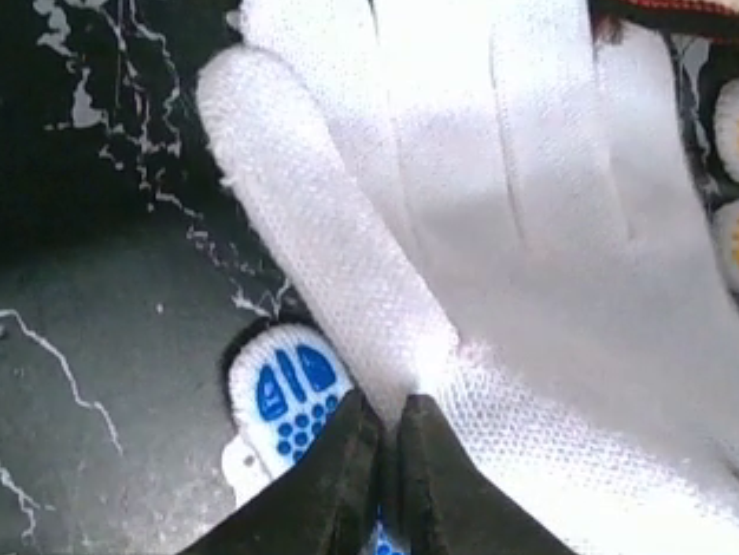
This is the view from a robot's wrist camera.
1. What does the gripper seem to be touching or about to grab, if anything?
A white knitted glove
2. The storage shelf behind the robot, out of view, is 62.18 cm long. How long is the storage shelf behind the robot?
62.18 cm
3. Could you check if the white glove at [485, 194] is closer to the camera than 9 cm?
no
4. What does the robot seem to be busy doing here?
Picking up or sorting gloves
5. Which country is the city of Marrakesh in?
Marrakesh is in Morocco.
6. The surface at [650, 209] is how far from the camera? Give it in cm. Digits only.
21.1
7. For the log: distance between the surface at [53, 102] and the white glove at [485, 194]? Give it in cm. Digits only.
9.2
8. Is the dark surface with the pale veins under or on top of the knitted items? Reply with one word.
Under
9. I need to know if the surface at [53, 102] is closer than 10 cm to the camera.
no
